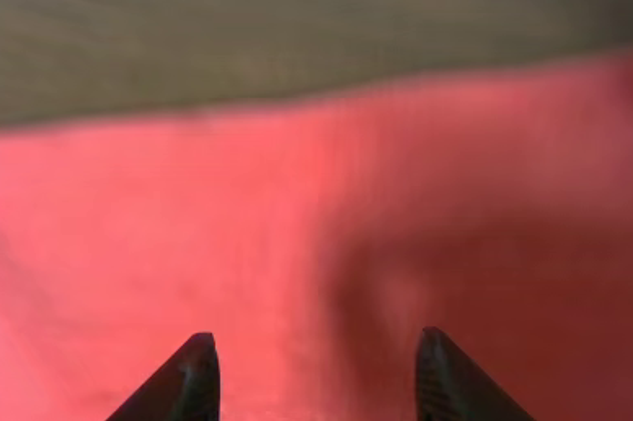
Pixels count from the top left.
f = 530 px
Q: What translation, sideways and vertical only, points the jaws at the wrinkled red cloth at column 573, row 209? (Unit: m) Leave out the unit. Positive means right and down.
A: 0.064, -0.011
